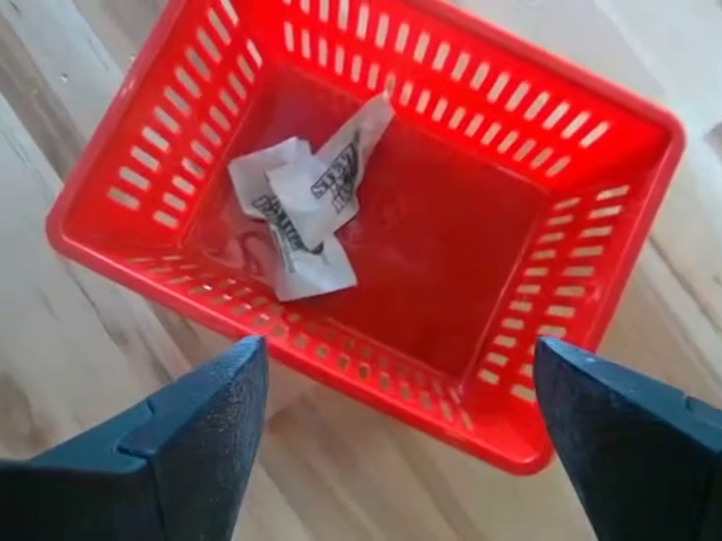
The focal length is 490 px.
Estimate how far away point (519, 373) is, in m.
0.157
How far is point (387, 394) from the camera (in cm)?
13.3
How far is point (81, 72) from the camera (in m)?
0.196
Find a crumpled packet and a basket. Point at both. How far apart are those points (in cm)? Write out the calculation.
Crumpled packet: pixel (301, 203), depth ~ 17.9 cm
Basket: pixel (594, 196), depth ~ 16.4 cm
Difference across the image ~ 10.1 cm
Depth difference = 17.9 - 16.4 = 1.5 cm
Total distance = sqrt(difference across the image**2 + depth difference**2) = sqrt(10.1**2 + 1.5**2) = 10.2 cm
